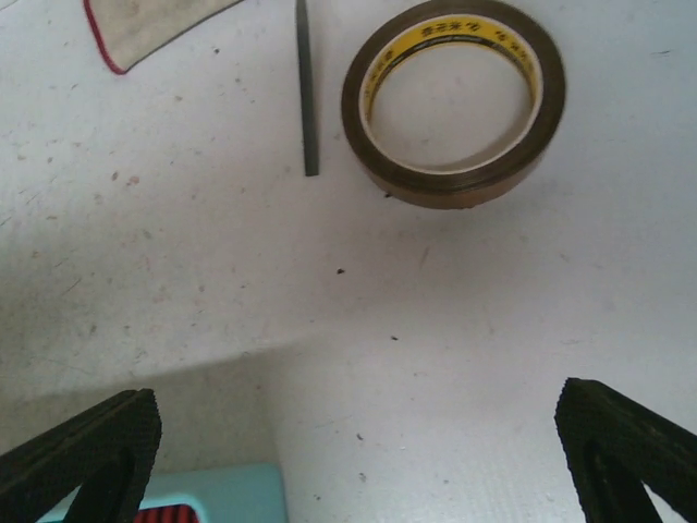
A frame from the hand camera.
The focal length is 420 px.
Input: Of the two, the spot at pixel column 574, row 500 and the spot at pixel column 96, row 254, which one is farther back?
Output: The spot at pixel column 96, row 254
Input: The spot at pixel column 85, row 355 — depth?
Output: Roughly 9.0 inches
Input: ok so the spot at pixel column 510, row 449 and the spot at pixel column 170, row 48, which one is further away from the camera in this shot
Output: The spot at pixel column 170, row 48
Input: Distance, the spot at pixel column 558, row 118 to the spot at pixel column 232, row 205?
Output: Roughly 6.3 inches
Input: At what distance from the camera does the spot at pixel column 558, row 118 appear?
Output: Roughly 6.9 inches
